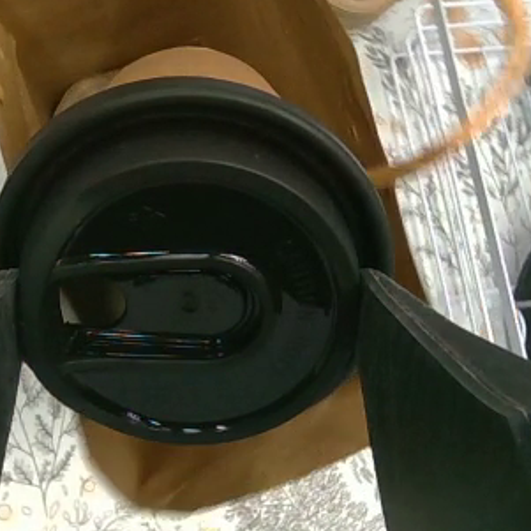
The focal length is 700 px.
Q1. Teleop here, how wide is the black lid near (x=216, y=224) so I can set the jaws?
A1. around 76 millimetres

